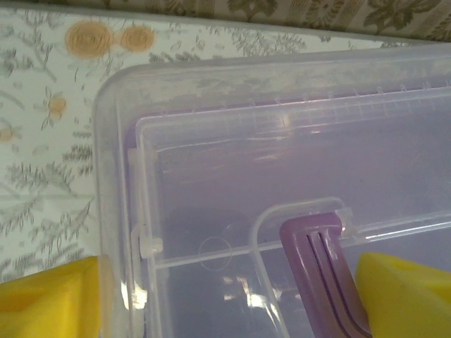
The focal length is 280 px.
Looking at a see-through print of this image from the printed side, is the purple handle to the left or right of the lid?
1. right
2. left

1

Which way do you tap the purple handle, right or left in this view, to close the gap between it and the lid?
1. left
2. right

1

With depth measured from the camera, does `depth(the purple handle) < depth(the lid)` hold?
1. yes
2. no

1

